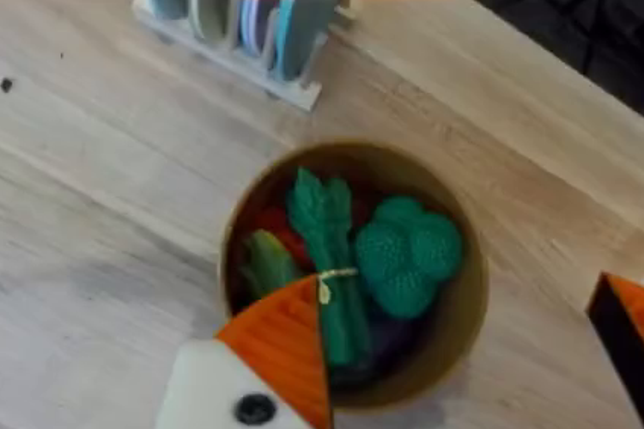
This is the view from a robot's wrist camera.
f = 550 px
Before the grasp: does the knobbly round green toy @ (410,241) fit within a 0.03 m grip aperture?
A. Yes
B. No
B. No
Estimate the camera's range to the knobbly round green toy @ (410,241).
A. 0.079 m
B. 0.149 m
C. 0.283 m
C. 0.283 m
